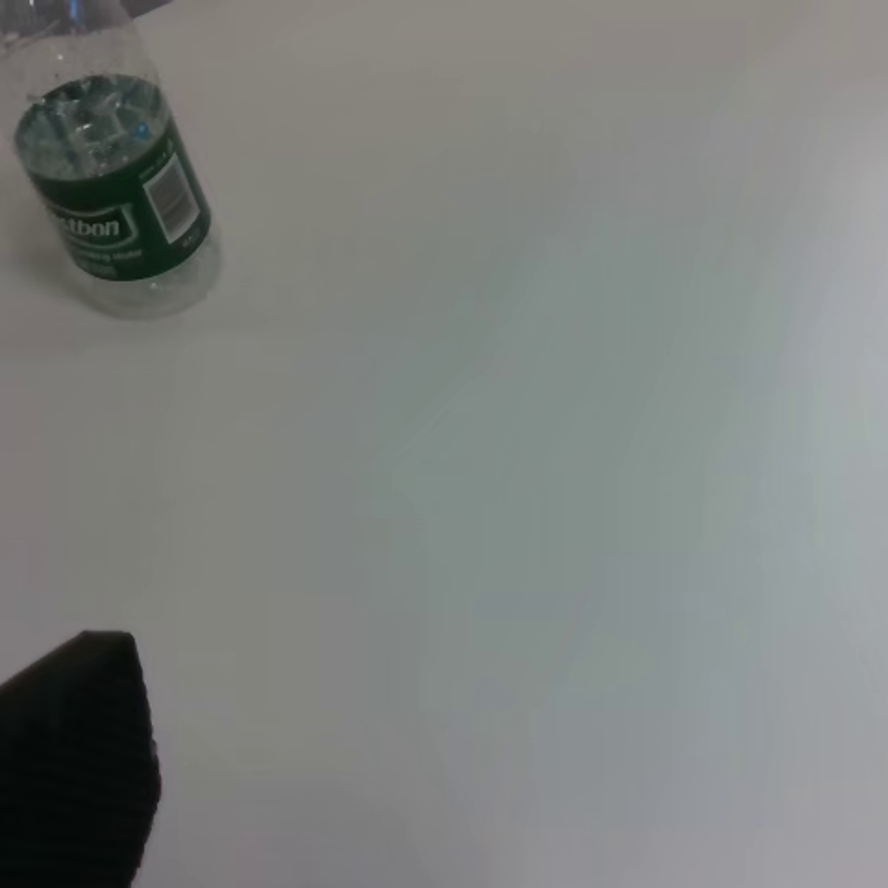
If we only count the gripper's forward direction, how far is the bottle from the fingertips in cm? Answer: 31.1 cm
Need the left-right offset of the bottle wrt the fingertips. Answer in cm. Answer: left by 17.9 cm
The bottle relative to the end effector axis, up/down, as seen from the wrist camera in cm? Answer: up by 3.0 cm
